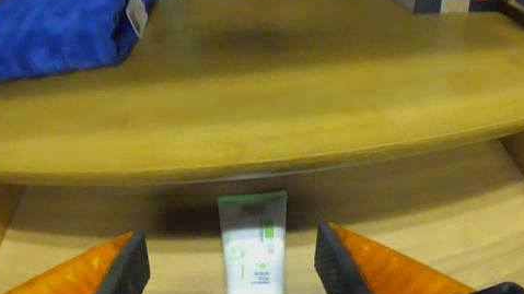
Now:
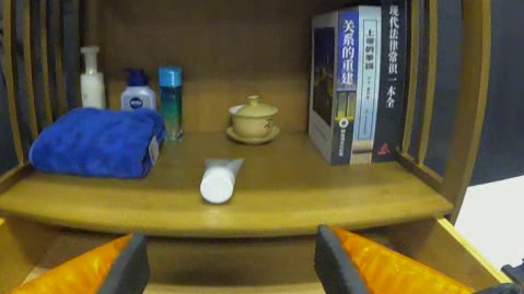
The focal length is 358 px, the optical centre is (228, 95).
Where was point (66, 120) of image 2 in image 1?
[9, 0]
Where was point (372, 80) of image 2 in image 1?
out of view
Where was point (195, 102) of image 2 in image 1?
out of view
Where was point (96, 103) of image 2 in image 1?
out of view
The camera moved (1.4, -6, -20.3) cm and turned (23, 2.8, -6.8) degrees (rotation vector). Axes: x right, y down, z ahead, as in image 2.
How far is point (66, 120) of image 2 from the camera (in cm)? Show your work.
Match in image 1: (9, 0)
Lens distortion: too large to triangulate
Depth ≈ 55.2 cm
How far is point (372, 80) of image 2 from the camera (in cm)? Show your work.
Match in image 1: out of view, so can't triangulate
Depth ≈ 50.1 cm
